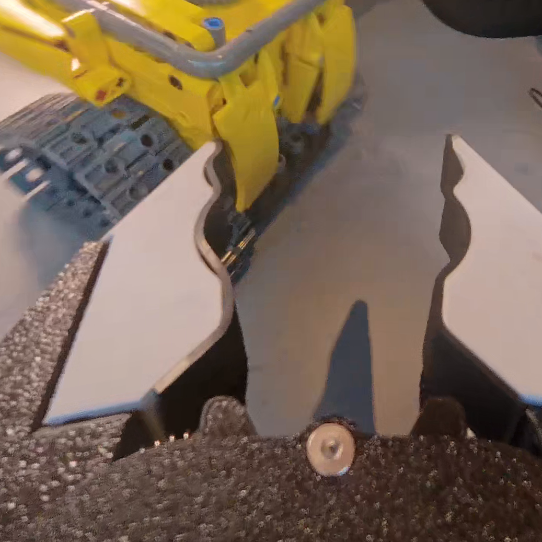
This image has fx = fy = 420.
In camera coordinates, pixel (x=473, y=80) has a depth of 28 centimeters.
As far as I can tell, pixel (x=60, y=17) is 14 centimeters from the camera.
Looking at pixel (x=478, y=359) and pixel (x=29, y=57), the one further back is pixel (x=29, y=57).
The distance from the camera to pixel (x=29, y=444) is 7 centimeters.
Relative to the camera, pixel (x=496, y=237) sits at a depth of 8 centimeters.
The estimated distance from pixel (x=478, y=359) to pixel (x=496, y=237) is 3 centimeters.
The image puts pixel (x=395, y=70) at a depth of 28 centimeters.
